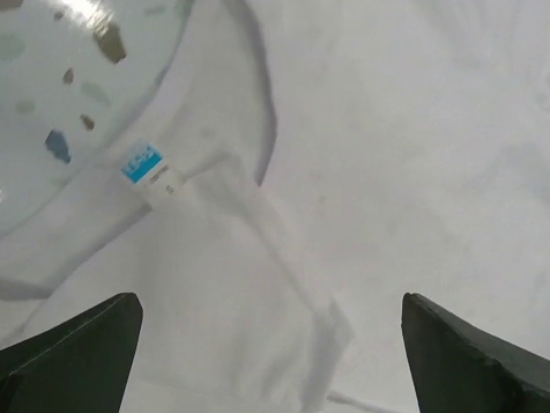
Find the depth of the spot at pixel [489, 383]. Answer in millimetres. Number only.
81
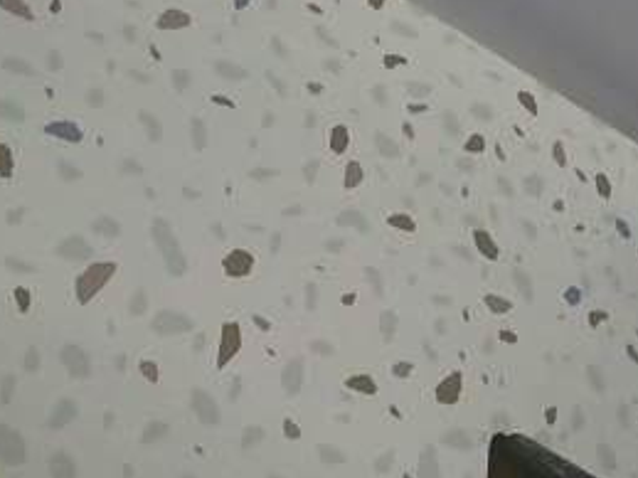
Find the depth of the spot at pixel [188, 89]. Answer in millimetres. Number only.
525
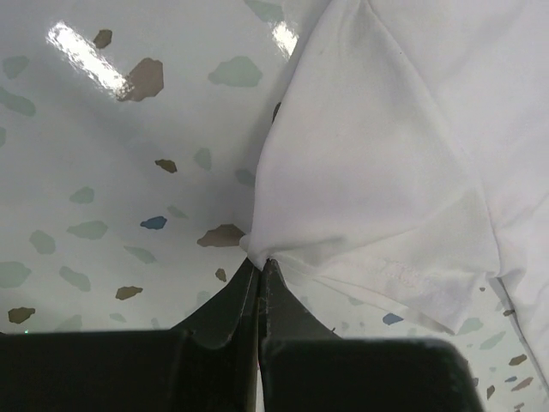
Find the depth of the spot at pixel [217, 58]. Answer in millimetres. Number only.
125
